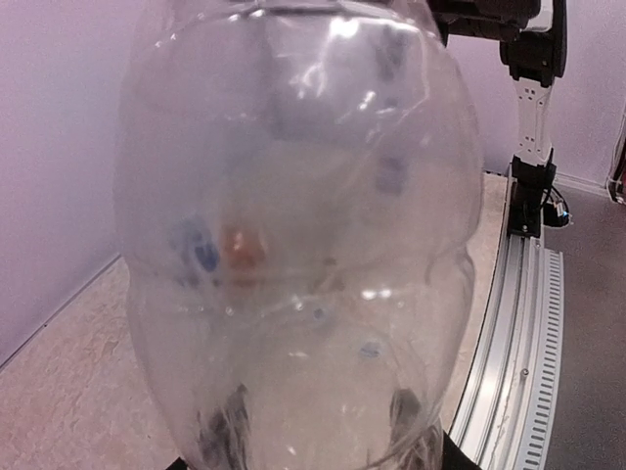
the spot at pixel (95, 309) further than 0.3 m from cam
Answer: Yes
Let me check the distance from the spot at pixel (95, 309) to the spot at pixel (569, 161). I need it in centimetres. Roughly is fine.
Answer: 113 cm
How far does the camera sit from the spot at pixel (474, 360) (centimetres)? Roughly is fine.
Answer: 41 cm
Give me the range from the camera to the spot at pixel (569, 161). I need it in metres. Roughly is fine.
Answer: 0.70 m
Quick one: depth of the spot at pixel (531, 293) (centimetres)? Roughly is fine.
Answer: 47 cm
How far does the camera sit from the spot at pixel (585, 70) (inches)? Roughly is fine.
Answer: 22 in
